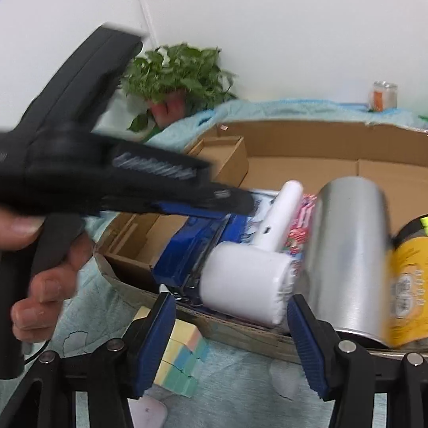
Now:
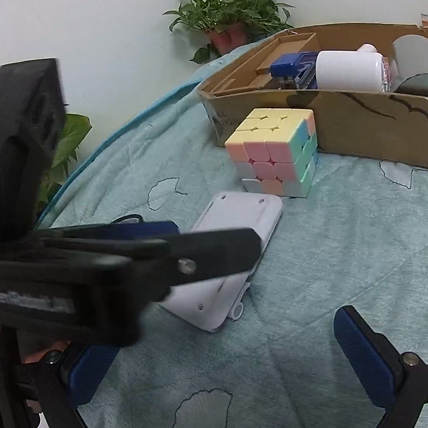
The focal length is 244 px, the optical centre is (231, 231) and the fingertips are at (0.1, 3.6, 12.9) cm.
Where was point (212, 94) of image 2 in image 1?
[107, 257]
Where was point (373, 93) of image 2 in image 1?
[257, 330]
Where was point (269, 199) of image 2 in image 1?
[154, 410]
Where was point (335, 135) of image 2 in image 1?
[226, 336]
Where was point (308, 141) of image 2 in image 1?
[191, 356]
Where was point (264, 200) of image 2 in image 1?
[150, 410]
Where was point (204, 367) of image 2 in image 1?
out of view
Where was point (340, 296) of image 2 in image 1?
out of view
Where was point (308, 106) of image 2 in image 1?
[191, 321]
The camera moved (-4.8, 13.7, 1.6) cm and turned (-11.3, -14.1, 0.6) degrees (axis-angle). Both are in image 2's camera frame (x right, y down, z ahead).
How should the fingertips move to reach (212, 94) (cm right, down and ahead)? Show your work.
Match in image 1: (107, 257)
Lens distortion: too large to triangulate
Depth: about 25.0 cm
Right of the camera: about -2.2 cm
Down from the camera: about -16.0 cm
From the fingertips = (right, down, depth) - fingertips = (-2.2, -16.0, 25.0) - (0.1, 3.6, 12.9) = (-2.3, -19.6, 12.1) cm
Would the fingertips close on that exact spot? no
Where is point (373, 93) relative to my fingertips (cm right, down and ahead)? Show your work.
Match in image 1: (257, 330)
Lens distortion: too large to triangulate
Depth: about 13.5 cm
Right of the camera: about 10.4 cm
Down from the camera: about -10.2 cm
From the fingertips = (right, down, depth) - fingertips = (10.4, -10.2, 13.5) - (0.1, 3.6, 12.9) = (10.3, -13.8, 0.6) cm
Would the fingertips close on that exact spot? no
